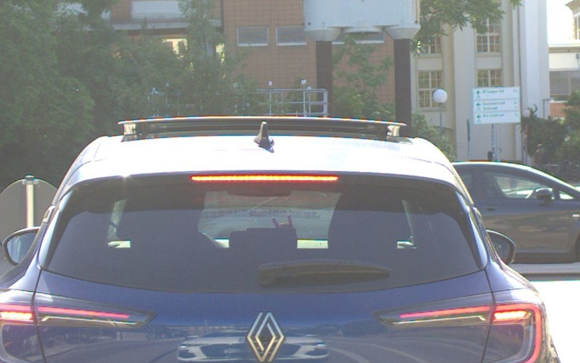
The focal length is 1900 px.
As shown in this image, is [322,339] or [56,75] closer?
[322,339]

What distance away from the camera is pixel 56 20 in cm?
5367

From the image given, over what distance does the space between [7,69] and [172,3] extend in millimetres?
27469

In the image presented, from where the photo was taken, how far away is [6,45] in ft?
172

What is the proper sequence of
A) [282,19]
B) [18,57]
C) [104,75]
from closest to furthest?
[18,57] < [104,75] < [282,19]

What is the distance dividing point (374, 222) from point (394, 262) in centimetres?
21

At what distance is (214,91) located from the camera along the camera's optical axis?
41.1 m

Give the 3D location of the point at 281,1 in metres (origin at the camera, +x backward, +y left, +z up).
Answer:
(-79.49, 0.35, 7.48)

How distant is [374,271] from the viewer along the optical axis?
4.96 meters

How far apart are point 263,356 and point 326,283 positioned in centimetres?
29

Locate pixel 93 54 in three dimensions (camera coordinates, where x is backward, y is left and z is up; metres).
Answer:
(-62.59, 6.47, 4.16)

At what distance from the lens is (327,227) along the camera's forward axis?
501 centimetres

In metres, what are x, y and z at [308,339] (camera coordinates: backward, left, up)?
(-4.87, -0.05, -0.40)

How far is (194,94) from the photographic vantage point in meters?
42.3

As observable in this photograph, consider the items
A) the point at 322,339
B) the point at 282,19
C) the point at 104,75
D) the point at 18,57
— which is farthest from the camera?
the point at 282,19

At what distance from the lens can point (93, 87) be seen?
5453 centimetres

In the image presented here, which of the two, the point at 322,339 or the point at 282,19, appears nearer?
the point at 322,339

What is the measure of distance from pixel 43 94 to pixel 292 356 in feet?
161

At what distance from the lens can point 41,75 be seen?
53.0 metres

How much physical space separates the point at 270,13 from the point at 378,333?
75.0 meters

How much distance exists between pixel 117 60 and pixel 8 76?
3673mm

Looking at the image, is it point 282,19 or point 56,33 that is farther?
point 282,19

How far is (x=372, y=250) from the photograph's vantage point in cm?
509
